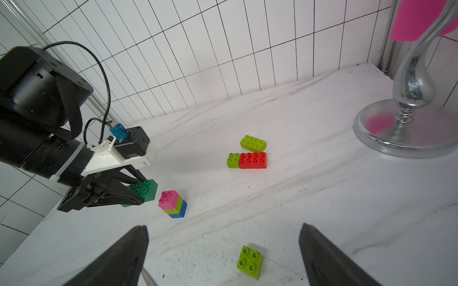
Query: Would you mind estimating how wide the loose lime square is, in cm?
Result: 3.4 cm.
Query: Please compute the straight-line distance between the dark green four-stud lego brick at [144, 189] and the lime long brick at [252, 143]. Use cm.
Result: 26.8 cm.
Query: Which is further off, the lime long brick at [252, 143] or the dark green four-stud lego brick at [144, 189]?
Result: The lime long brick.
